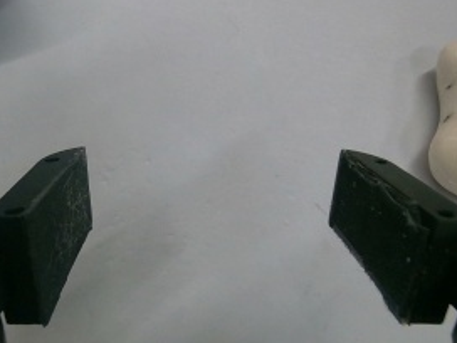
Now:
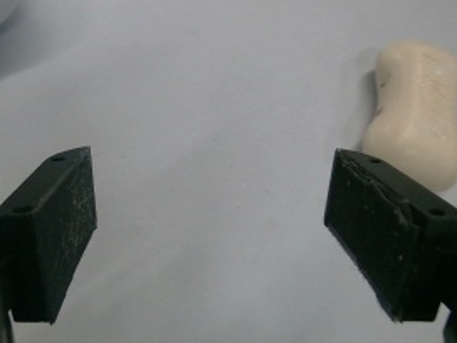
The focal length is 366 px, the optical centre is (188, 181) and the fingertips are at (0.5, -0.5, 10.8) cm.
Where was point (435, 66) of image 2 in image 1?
out of view
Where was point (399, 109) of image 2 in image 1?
out of view
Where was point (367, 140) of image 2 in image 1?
[435, 150]
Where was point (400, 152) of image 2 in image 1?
out of view
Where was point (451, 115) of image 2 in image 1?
out of view
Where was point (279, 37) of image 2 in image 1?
[325, 31]
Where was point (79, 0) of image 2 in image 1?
out of view
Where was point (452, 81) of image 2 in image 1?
out of view
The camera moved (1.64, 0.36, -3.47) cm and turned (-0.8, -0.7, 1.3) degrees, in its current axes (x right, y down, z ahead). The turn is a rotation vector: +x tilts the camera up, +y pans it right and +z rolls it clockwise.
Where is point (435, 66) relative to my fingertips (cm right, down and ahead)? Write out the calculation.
Same point in image 1: out of view, so can't triangulate
Estimated depth ≈ 20.1 cm
Right of the camera ≈ 13.8 cm
Down from the camera ≈ -6.4 cm
From the fingertips = (right, down, depth) - fingertips = (13.8, -6.4, 20.1) - (0.5, -0.5, 10.8) = (13.3, -5.9, 9.3) cm
Between the fingers? no
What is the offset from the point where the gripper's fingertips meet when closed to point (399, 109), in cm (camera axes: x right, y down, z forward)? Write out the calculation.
Same point in image 1: out of view, so can't triangulate
Estimated depth ≈ 19.1 cm
Right of the camera = (x - centre x) × depth / focal length = (399 - 188) × 19.1 / 366 = 11.0 cm
Down from the camera = (y - centre y) × depth / focal length = (109 - 181) × 19.1 / 366 = -3.8 cm
From the fingertips = (right, down, depth) - fingertips = (11.0, -3.8, 19.1) - (0.5, -0.5, 10.8) = (10.5, -3.3, 8.3) cm
Between the fingers? no
